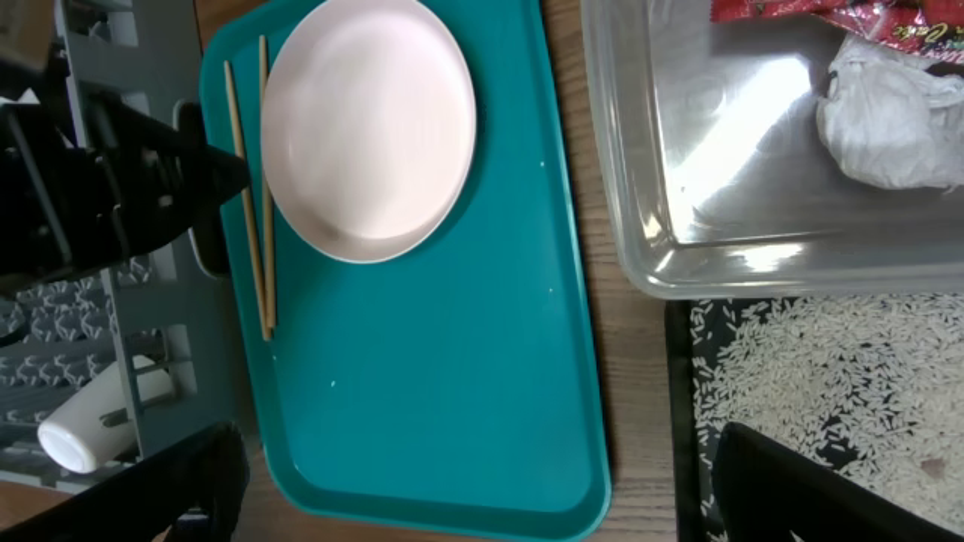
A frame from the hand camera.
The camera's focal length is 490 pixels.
the crumpled white tissue at pixel (x=889, y=113) axial distance ahead of gripper: 144 millimetres
the crumpled white tissue at pixel (x=889, y=113) vertical displacement from end effector boresight, wrist camera: up by 46 millimetres
the crumpled white tissue at pixel (x=889, y=113) sideways distance from gripper: right by 174 millimetres
